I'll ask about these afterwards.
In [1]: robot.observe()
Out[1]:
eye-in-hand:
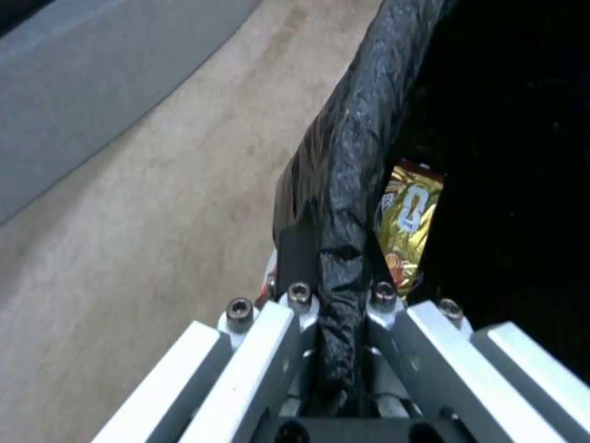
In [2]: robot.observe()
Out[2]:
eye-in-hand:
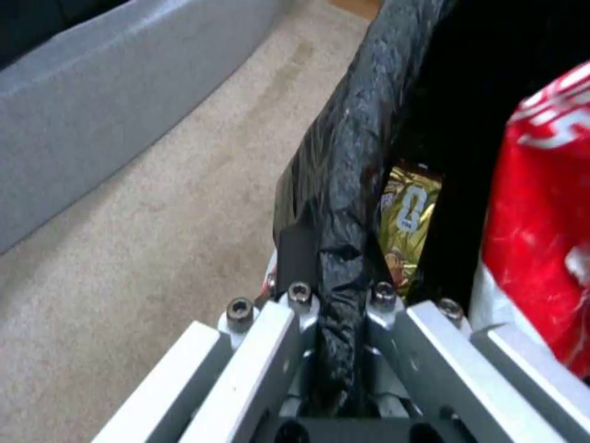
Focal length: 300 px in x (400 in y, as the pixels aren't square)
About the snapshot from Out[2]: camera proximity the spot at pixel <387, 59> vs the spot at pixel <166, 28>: spot at pixel <387, 59>
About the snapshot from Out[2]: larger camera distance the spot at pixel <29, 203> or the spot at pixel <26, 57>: spot at pixel <29, 203>
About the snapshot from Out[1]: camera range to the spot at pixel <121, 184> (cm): 50.7
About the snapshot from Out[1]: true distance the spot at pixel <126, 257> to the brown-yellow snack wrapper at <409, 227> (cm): 40.6
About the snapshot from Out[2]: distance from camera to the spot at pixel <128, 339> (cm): 41.0
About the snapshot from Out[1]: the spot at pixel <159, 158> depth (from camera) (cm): 54.1
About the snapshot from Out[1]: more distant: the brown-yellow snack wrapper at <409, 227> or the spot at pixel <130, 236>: spot at pixel <130, 236>
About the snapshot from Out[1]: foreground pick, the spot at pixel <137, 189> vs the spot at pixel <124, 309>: spot at pixel <124, 309>
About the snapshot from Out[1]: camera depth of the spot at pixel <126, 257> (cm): 45.2
